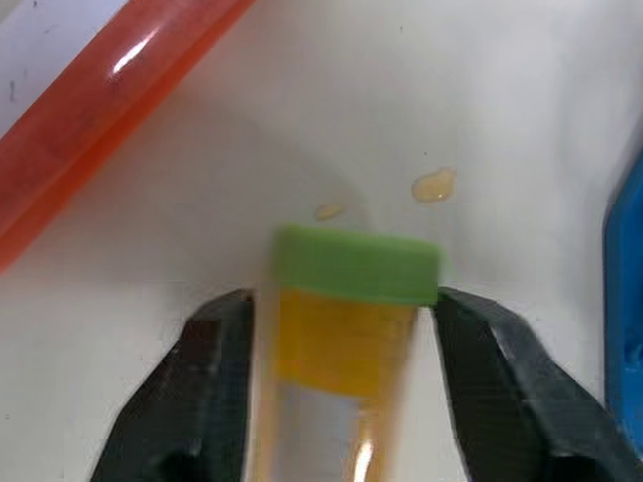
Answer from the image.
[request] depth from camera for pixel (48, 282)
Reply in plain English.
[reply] Along the camera's viewing axis, pixel (48, 282) is 4.0 inches out.
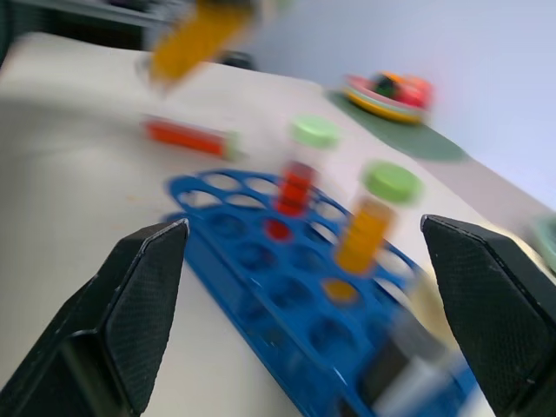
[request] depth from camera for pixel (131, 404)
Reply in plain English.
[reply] Along the camera's viewing axis, pixel (131, 404) is 2.5 inches out.
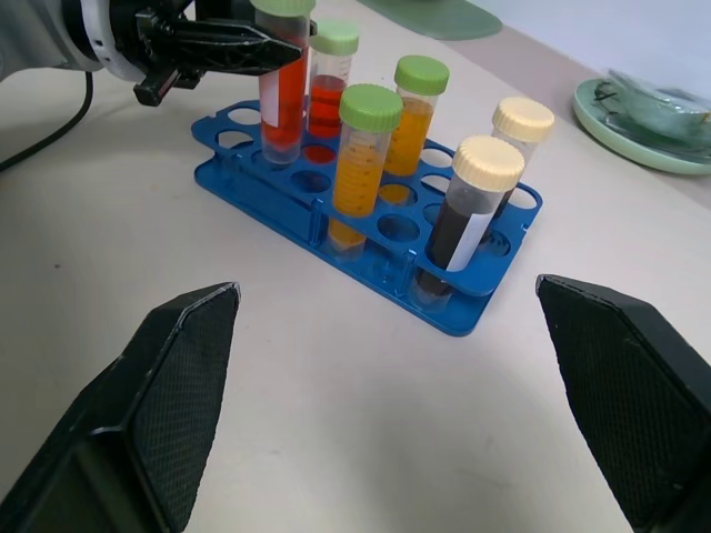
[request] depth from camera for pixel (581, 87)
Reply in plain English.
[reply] Along the camera's viewing axis, pixel (581, 87) is 22.1 inches out.
